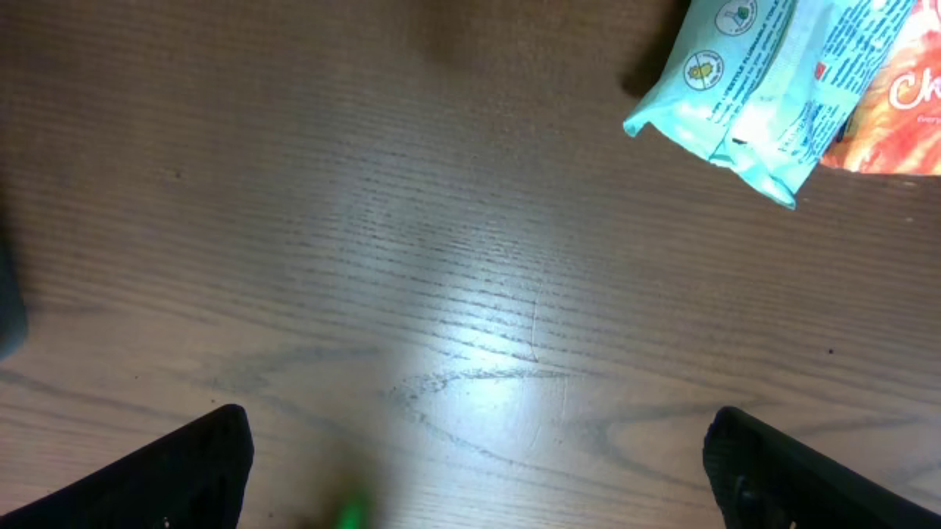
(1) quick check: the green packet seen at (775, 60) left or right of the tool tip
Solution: Right
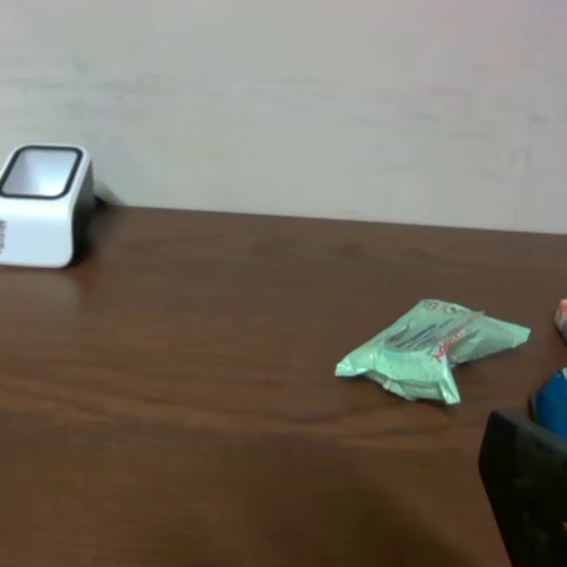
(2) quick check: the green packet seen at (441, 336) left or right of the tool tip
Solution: Right
